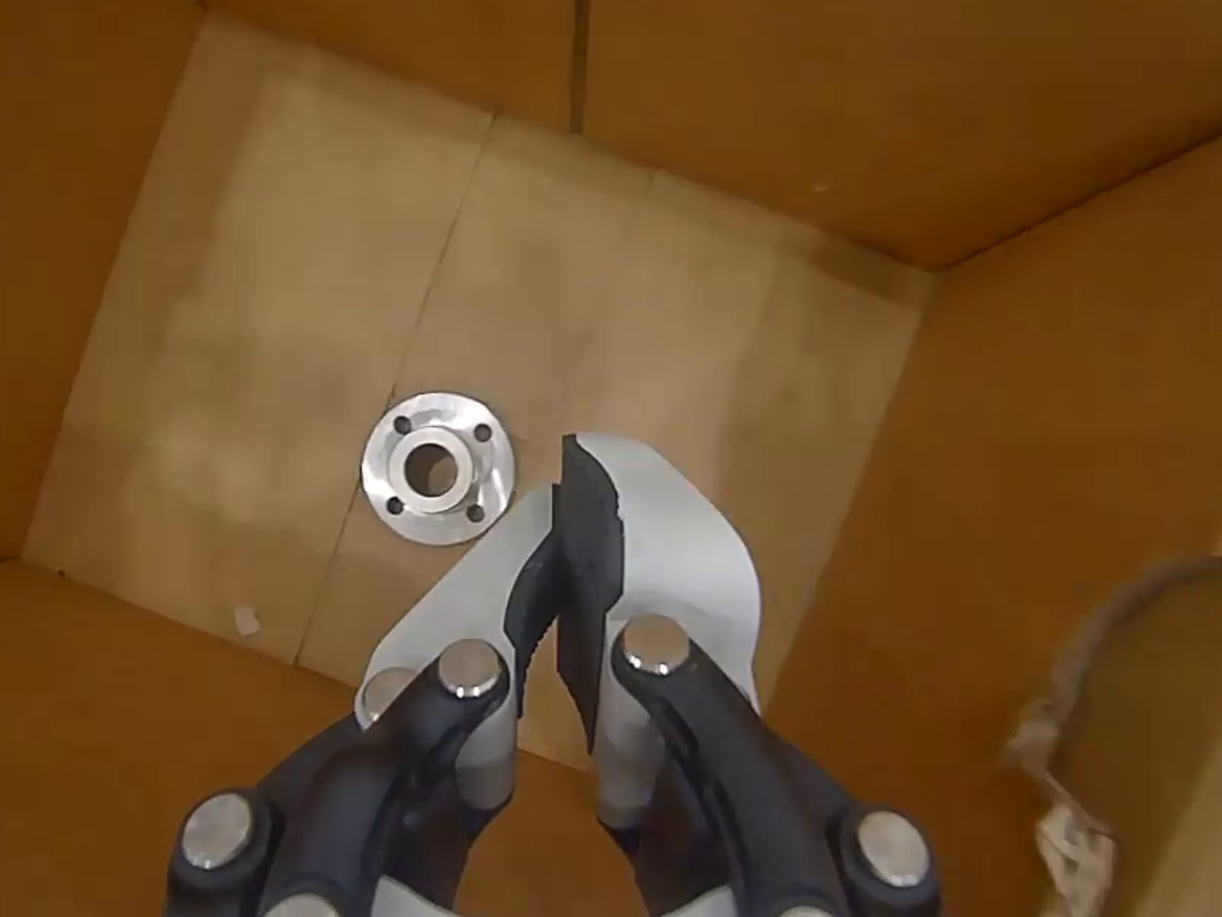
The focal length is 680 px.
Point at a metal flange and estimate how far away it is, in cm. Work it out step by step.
Pixel: (435, 464)
Edges: (362, 468), (514, 468)
Span in the image = 514 - 362 = 152 px
Real span ≈ 5.5 cm
Distance from the camera = focal length · real span / span in the image = 680 · 5.5 / 152 = 24.6 cm
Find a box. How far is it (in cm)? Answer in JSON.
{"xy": [825, 46], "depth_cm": 15.2}
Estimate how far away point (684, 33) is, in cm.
16.7
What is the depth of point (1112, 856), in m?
0.11
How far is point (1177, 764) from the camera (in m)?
0.10
